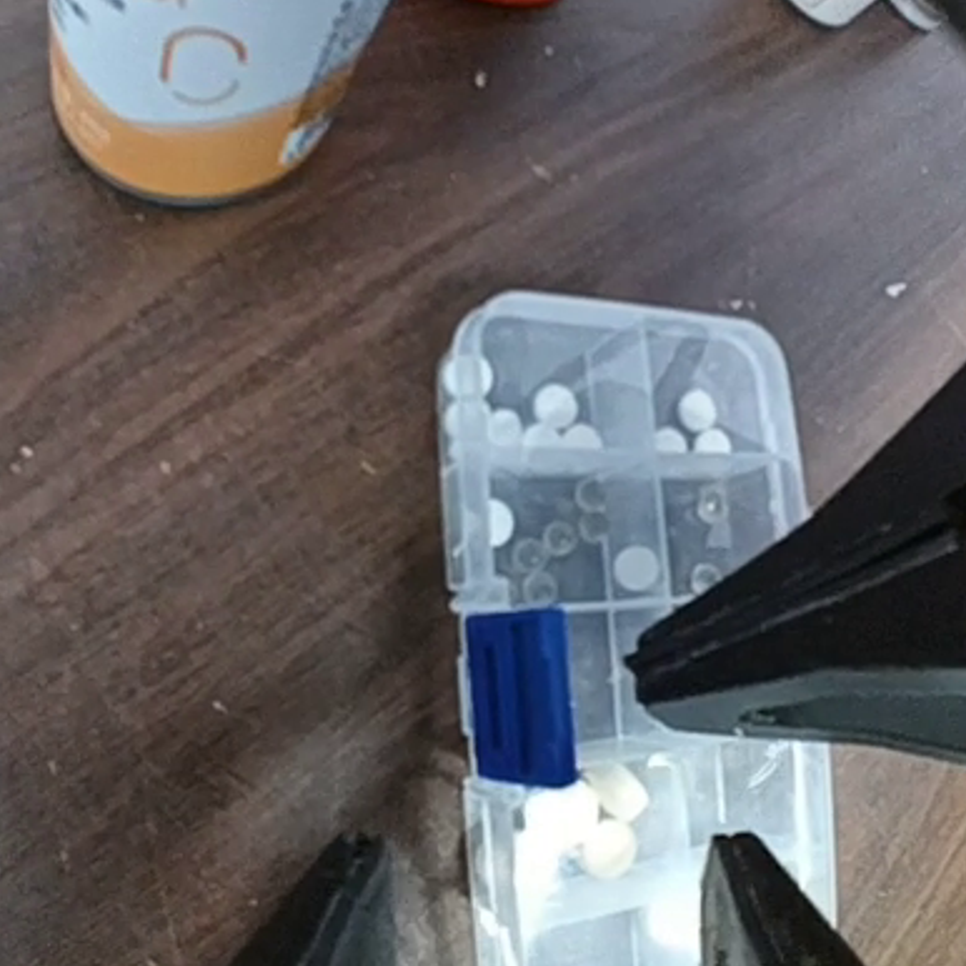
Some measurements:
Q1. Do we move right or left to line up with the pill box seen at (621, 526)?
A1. Right.

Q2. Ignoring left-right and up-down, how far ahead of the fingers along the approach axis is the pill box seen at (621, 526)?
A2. 7.0 centimeters.

